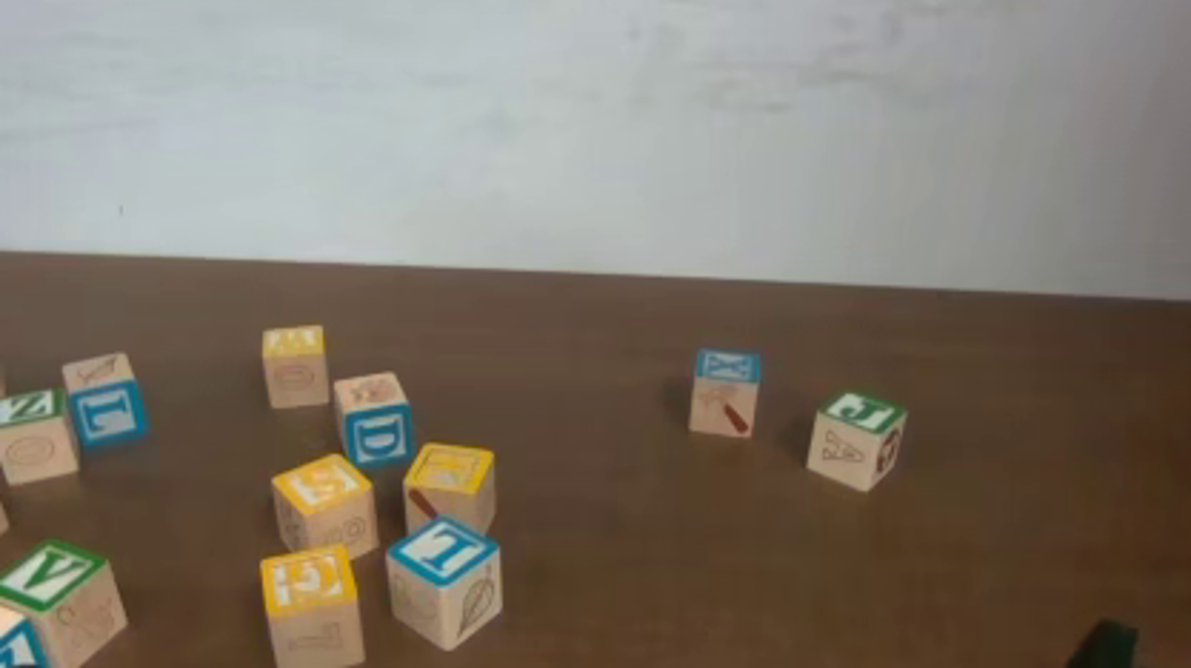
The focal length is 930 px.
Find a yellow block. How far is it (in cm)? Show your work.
Position in the image: (307, 578)
Edge pixels: (263, 588), (350, 573)
Span in pixels = √((350 − 263)² + (588 − 573)²) = 88 px
Real span ≈ 3.0 cm
Distance from the camera = focal length × real span ÷ span in pixels = 930 × 3.0 ÷ 88 = 31.7 cm
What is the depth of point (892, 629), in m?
0.343
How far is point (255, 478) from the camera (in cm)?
42.5
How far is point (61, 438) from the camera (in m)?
0.419
